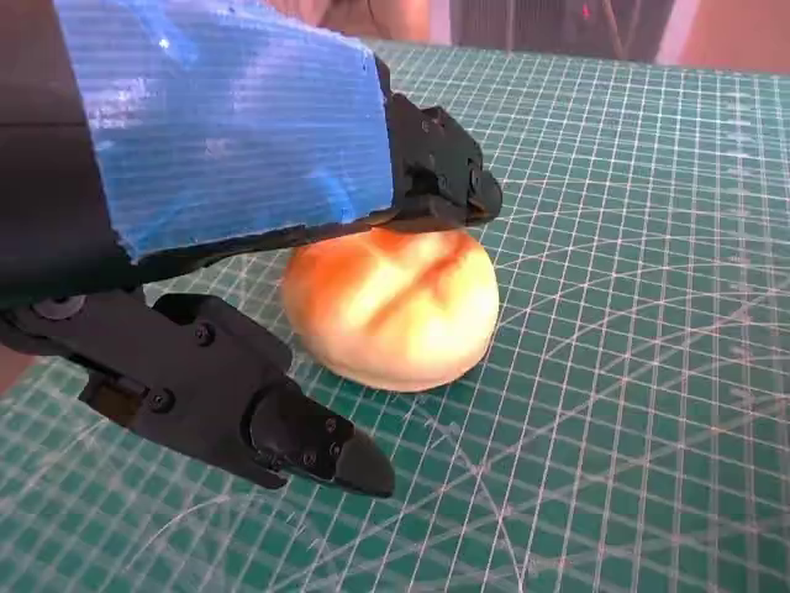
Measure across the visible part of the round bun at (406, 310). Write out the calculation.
Physical size ≈ 7.4 cm
Edges: (282, 306), (497, 313)
Apparent size = sqrt((497 - 282)^2 + (313 - 306)^2) = 215 px
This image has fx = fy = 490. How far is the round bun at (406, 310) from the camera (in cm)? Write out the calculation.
Depth = focal length * physical size / apparent size = 490 * 7.4 / 215 = 16.9 cm
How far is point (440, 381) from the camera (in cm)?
16.2
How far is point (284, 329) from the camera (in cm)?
20.1
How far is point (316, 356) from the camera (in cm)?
16.5
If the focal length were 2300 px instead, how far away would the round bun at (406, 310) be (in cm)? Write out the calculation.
Depth = focal length * physical size / apparent size = 2300 * 7.4 / 215 = 79.2 cm
